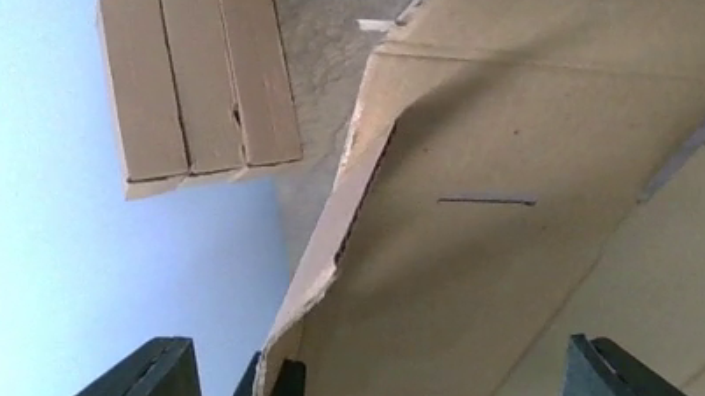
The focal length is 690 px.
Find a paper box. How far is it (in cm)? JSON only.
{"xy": [204, 113], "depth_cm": 62.2}
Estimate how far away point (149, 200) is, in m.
0.755
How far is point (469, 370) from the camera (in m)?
0.272
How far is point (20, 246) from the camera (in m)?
0.699
